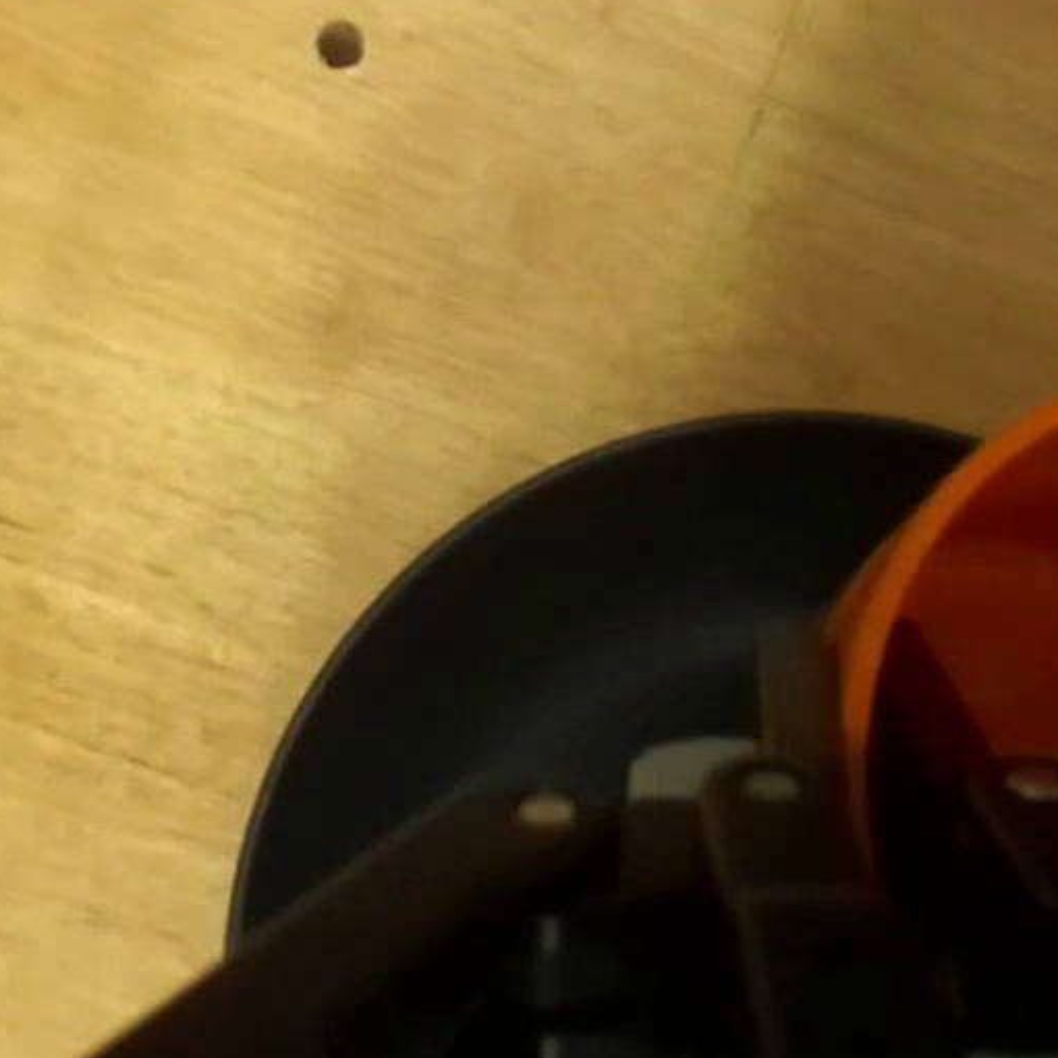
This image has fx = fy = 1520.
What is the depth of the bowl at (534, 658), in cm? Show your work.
True size ≈ 12.2 cm
Edge pixels: (255, 803), (969, 436)
Apparent size = sqrt((969 - 255)^2 + (803 - 436)^2) = 803 px
Distance = focal length * true size / apparent size = 1520 * 12.2 / 803 = 23.1 cm
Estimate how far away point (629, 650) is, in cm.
24.5
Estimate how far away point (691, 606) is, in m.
0.245
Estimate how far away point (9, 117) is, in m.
0.292
